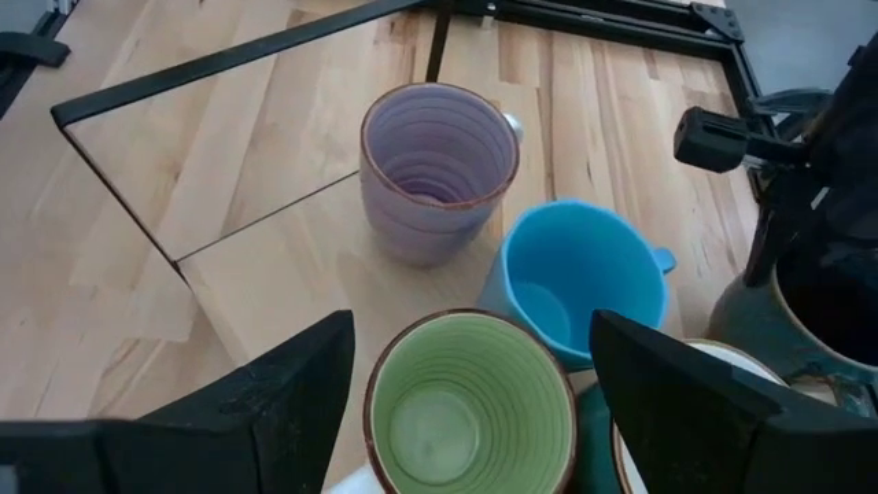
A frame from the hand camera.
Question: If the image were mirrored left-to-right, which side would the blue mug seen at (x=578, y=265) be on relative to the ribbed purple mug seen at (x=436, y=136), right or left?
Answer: left

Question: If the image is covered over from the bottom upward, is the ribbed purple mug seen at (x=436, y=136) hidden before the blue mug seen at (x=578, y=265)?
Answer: no

